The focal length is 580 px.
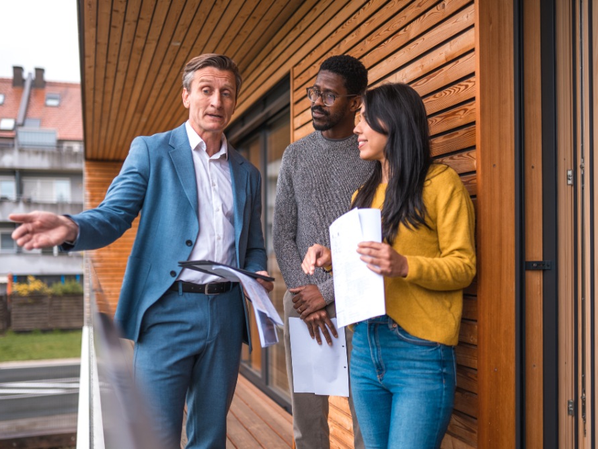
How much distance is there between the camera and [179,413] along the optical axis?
1.89 meters

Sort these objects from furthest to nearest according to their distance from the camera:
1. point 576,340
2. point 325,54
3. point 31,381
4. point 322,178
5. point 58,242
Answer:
1. point 31,381
2. point 325,54
3. point 322,178
4. point 576,340
5. point 58,242

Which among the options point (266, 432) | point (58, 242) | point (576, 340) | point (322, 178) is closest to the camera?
point (58, 242)

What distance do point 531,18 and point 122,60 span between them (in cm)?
388

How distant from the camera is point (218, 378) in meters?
1.92

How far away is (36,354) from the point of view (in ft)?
79.8

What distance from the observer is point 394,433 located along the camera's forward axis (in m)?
1.57

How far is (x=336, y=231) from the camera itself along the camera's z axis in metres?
1.60

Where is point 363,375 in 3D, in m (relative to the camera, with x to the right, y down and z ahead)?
(0.19, 0.44, 1.68)

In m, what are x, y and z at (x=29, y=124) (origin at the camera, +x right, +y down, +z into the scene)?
(-15.38, -5.68, 33.23)

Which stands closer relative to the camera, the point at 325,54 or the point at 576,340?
the point at 576,340

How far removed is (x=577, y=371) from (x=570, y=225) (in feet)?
1.54

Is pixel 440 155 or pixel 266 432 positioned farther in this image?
pixel 266 432

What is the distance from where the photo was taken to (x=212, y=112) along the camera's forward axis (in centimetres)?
193

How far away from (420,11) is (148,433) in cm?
200

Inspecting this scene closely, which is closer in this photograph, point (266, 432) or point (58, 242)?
point (58, 242)

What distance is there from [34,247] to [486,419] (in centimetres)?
144

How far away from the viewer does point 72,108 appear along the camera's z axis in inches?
1380

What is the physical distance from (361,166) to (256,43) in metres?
2.65

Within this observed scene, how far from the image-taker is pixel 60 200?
29.6 meters

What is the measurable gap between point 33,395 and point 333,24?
59.4 feet

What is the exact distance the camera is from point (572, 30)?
185 cm

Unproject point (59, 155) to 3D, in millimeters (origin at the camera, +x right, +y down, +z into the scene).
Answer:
(-11747, -3400, 28563)
